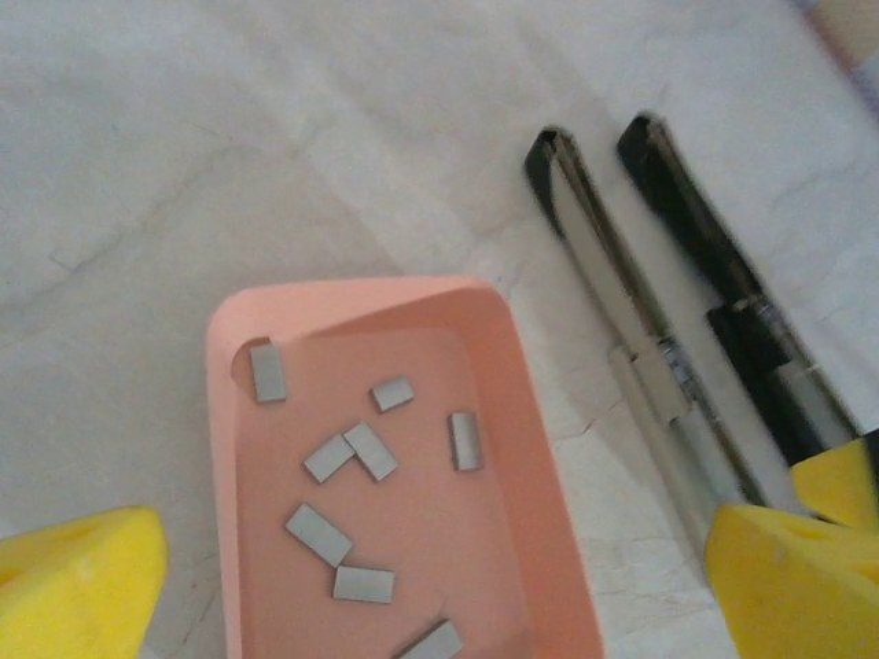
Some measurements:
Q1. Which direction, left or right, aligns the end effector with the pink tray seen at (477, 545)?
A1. right

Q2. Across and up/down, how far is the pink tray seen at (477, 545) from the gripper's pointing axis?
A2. right: 2.0 cm, down: 12.2 cm

